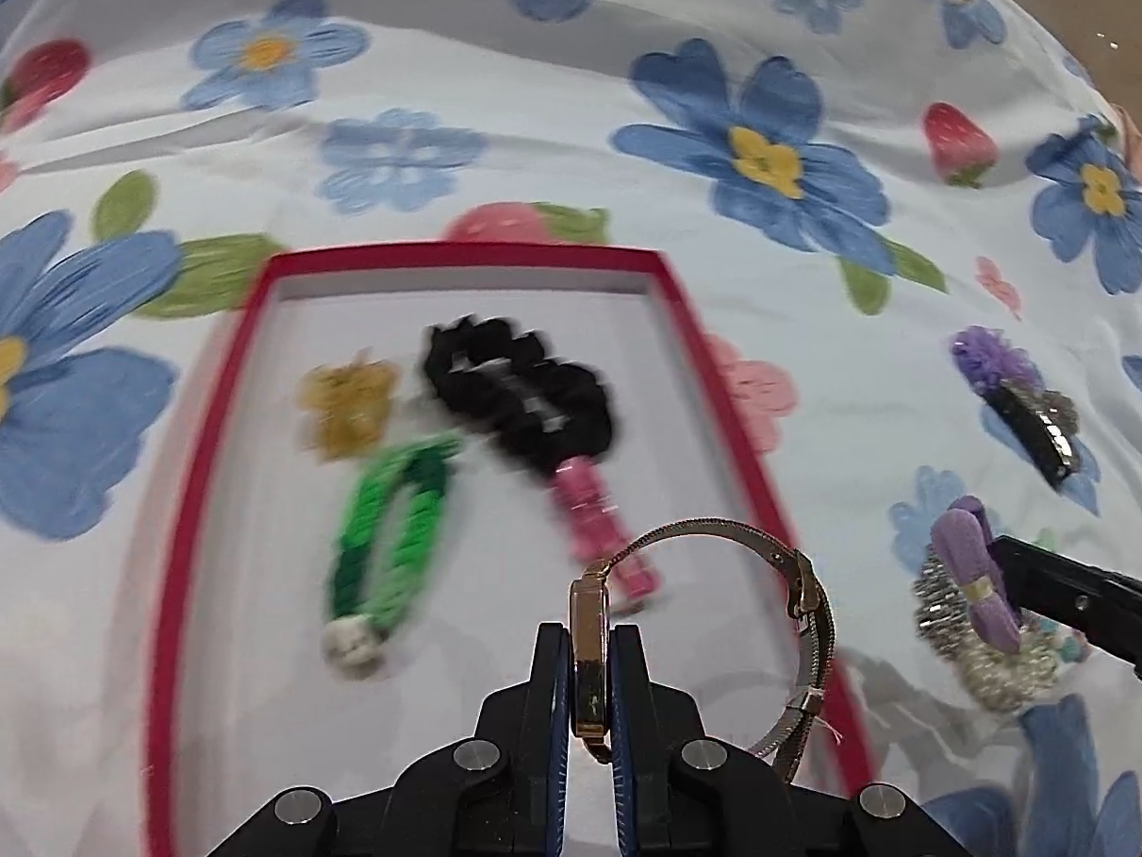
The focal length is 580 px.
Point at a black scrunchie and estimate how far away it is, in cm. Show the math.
Pixel: (488, 399)
Endpoints: (431, 329), (604, 450)
Apparent span = √((604 - 431)² + (450 - 329)²) = 211 px
Real span ≈ 8.9 cm
Depth = focal length × real span / apparent span = 580 × 8.9 / 211 = 24.5 cm
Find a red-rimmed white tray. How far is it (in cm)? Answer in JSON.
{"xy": [247, 714], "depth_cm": 15.6}
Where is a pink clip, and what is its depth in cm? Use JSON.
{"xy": [599, 535], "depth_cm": 21.0}
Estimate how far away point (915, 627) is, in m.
0.231
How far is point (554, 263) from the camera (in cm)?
29.5
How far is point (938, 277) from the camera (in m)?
0.454
